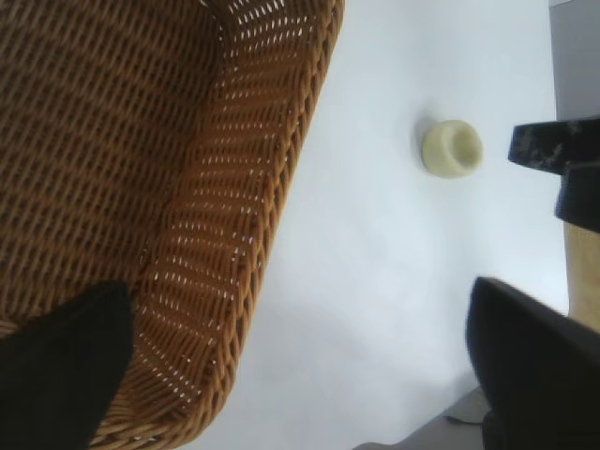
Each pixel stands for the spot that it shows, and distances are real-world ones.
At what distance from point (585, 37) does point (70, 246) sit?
71.5 cm

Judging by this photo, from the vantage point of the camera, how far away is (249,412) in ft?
1.226

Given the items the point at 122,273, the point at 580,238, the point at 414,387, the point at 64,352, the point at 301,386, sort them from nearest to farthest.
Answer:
the point at 64,352 < the point at 122,273 < the point at 301,386 < the point at 414,387 < the point at 580,238

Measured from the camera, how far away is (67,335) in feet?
0.306

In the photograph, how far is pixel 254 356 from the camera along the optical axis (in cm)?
37.6

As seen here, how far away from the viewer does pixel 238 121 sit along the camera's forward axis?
304 millimetres

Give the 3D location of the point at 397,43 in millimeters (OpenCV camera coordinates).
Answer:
(90, -165, 477)

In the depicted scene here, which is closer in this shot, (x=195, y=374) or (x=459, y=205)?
(x=195, y=374)

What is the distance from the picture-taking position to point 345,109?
433 mm

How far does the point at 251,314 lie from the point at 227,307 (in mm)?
13

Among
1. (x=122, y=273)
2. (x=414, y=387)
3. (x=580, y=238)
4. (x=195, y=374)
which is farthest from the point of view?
(x=580, y=238)

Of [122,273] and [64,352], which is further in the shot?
[122,273]

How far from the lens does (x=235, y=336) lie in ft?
0.815

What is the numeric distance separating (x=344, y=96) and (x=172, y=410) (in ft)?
0.973

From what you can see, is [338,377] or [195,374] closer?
[195,374]

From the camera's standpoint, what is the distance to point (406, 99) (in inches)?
19.15

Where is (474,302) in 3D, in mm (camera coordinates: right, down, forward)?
(42, 23, 121)

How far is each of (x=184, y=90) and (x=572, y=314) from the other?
690mm

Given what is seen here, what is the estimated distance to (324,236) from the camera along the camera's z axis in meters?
0.420

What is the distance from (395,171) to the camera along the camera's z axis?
1.568ft

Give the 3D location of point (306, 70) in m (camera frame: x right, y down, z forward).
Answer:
(0.000, -0.081, 0.277)

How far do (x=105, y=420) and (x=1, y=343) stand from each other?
15.1cm

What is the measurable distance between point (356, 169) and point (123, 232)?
0.223m
